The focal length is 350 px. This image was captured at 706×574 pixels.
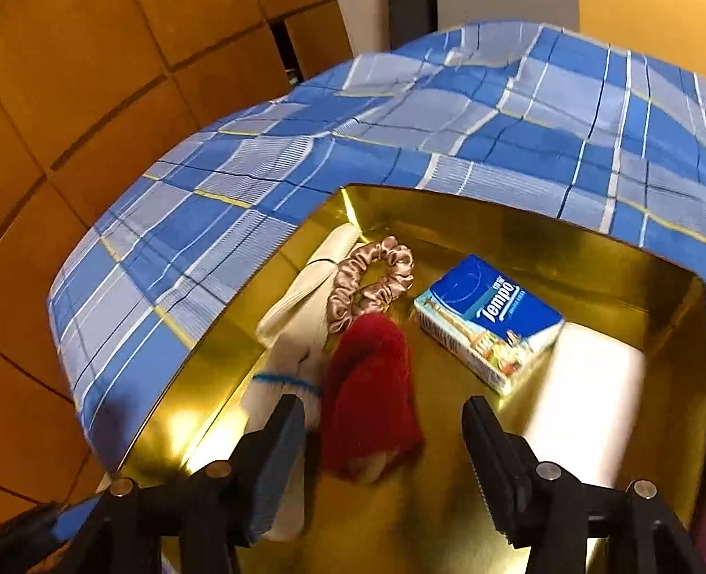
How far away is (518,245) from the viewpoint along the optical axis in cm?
21.8

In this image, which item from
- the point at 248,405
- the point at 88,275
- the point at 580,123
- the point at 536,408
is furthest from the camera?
the point at 88,275

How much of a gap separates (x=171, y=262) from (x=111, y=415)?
19.1 centimetres

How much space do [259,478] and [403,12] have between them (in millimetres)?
1158

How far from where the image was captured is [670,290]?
5.93 inches

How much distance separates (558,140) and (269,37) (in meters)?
0.99

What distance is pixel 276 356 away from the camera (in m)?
0.18

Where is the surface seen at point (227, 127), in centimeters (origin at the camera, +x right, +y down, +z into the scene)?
(-26.2, -33.0, 63.3)

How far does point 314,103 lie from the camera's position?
1.912ft

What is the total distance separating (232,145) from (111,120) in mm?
407

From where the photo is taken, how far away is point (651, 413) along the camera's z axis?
0.14m

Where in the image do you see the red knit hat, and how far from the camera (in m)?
(371, 396), 0.163 m

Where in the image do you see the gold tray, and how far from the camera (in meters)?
(639, 266), 0.160 meters

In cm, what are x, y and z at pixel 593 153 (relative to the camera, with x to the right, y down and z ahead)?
(25.2, -15.0, 28.8)

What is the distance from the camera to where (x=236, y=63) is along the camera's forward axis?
2.745ft

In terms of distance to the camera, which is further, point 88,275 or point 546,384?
point 88,275

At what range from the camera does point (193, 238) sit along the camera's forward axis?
39.1cm

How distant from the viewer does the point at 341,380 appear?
0.18 meters

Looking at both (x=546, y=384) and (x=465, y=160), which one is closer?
(x=546, y=384)
